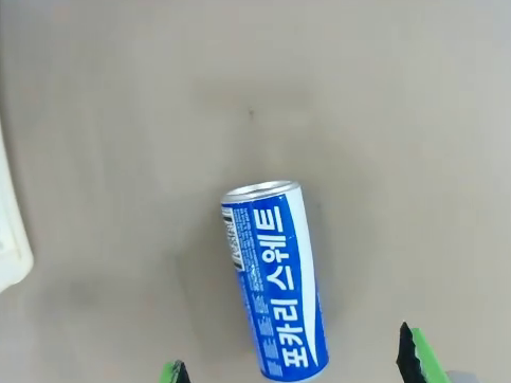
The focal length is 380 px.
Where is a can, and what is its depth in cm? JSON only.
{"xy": [265, 214], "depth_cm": 22.0}
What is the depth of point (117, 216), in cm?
25.6
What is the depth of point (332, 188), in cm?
27.0
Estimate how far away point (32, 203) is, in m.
0.245
